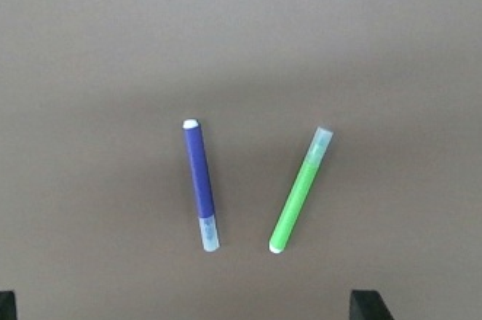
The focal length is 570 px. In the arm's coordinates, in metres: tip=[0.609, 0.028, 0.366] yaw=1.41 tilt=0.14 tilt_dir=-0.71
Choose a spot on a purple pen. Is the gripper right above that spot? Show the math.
Purple pen: at (191, 127)
Where the gripper would land: (238, 73)
Offset right in the image ≈ -0.045 m
Offset up in the image ≈ -0.050 m
Image right, in the arm's axes = (cos(yaw), sin(yaw)) = (cos(1.41), sin(1.41)) = (0.160, 0.987)
Image up, in the arm's axes = (-sin(yaw), cos(yaw)) = (-0.987, 0.160)
Move = offset right * image right + offset up * image up = -0.045 * (0.160, 0.987) + (-0.050) * (-0.987, 0.160) = (0.042, -0.052) m
New position = tip + move = (0.609, 0.028) + (0.042, -0.052) = (0.651, -0.024) m
Length of the move = sqrt(0.042^2 + (-0.052)^2) = 0.067 m
Lined up (within 0.02 m)? 0.067 >= 0.02, so no
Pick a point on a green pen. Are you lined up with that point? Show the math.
Green pen: at (321, 141)
Where the gripper would land: (238, 73)
Offset right in the image ≈ 0.077 m
Offset up in the image ≈ -0.064 m
Image right, in the arm's axes = (cos(yaw), sin(yaw)) = (cos(1.41), sin(1.41)) = (0.160, 0.987)
Image up, in the arm's axes = (-sin(yaw), cos(yaw)) = (-0.987, 0.160)
Move = offset right * image right + offset up * image up = 0.077 * (0.160, 0.987) + (-0.064) * (-0.987, 0.160) = (0.075, 0.066) m
New position = tip + move = (0.609, 0.028) + (0.075, 0.066) = (0.684, 0.094) m
Length of the move = sqrt(0.075^2 + 0.066^2) = 0.100 m
Lined up (within 0.02 m)? 0.100 >= 0.02, so no
